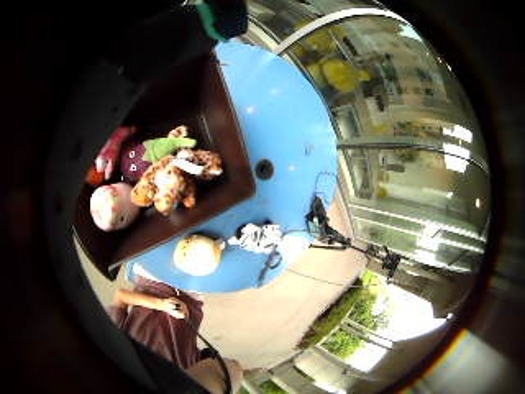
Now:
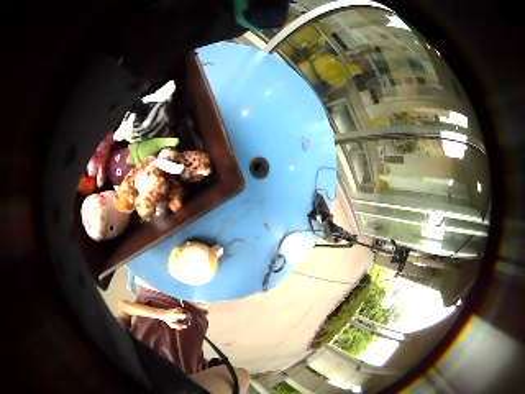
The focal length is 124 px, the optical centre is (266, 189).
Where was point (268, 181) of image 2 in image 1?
[271, 182]
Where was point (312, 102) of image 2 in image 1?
[317, 107]
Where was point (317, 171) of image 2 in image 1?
[317, 175]
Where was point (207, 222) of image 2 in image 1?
[216, 218]
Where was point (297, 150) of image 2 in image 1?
[300, 154]
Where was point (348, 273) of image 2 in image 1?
[340, 275]
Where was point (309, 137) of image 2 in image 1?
[312, 142]
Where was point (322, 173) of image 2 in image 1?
[322, 177]
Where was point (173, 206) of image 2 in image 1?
[187, 202]
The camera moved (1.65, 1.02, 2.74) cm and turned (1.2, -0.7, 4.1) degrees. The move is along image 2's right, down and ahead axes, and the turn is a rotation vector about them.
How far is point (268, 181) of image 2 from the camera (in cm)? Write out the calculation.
Match in image 1: (271, 182)
Lens distortion: small
Without the rotation = (271, 182) rotated by (-1.2, 0.7, -4.1) degrees = (272, 184)
Parallax in x = 272 - 268 = 4 px, too small to triangulate
Depth ≈ 41.8 cm
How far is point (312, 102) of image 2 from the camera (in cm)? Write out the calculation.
Match in image 1: (317, 107)
Lens distortion: too large to triangulate
Depth ≈ 51.0 cm
